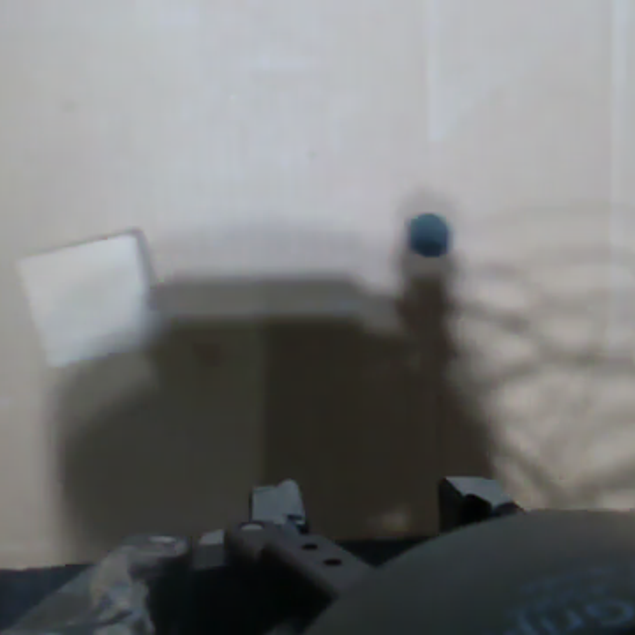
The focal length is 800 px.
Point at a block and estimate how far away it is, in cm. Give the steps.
Location: (85, 297)
Edges: (32, 315), (152, 282)
Size in pixels = √((152 − 32)² + (315 − 282)²) = 124 px
True size ≈ 5.2 cm
Distance = focal length × true size / size in pixels = 800 × 5.2 / 124 = 33.5 cm
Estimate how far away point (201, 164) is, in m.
0.378
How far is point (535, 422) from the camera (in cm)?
40.6
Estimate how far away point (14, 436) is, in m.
0.398
